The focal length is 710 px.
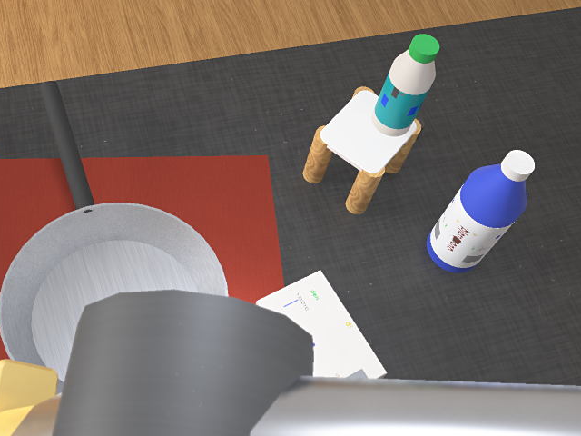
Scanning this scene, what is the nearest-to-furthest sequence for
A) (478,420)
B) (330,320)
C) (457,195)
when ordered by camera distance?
(478,420) → (330,320) → (457,195)

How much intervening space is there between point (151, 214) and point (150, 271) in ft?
0.21

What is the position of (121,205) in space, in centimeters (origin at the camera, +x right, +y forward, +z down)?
(-19.3, 80.8, -1.4)

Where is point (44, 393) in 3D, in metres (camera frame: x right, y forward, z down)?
(-0.134, 0.384, 0.096)

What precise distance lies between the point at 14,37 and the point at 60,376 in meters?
1.62

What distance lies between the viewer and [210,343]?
0.846 ft

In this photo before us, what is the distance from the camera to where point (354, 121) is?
867 millimetres

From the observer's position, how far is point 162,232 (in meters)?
0.82

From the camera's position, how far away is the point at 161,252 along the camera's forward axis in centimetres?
83.0

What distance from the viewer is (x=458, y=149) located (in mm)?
983

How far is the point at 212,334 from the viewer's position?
0.26 metres

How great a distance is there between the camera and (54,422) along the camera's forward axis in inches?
11.40

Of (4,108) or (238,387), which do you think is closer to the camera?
(238,387)

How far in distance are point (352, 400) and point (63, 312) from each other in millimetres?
584

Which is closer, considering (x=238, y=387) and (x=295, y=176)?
(x=238, y=387)

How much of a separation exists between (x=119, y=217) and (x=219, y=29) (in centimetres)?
153.2

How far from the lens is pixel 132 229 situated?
0.82 meters
